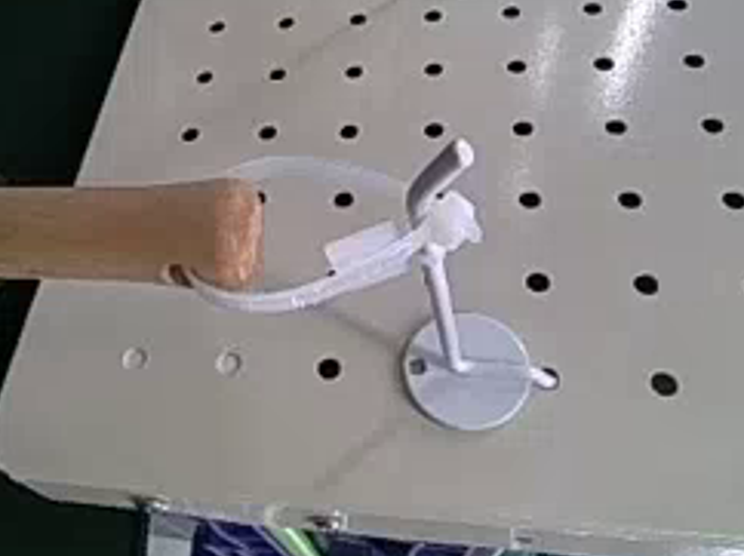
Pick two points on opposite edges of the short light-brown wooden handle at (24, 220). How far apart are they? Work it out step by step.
Real size ≈ 1.5 cm
Endpoints: (24, 188), (24, 278)
Size in the image = 278 - 188 = 90 px
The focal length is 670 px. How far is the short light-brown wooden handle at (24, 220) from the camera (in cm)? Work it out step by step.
Depth = focal length · real size / size in the image = 670 · 1.5 / 90 = 11.2 cm
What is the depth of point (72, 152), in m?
0.28
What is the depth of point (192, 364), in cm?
19.4
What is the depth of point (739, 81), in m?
0.22
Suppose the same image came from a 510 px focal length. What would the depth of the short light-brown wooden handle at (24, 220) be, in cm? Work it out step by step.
Depth = focal length · real size / size in the image = 510 · 1.5 / 90 = 8.5 cm
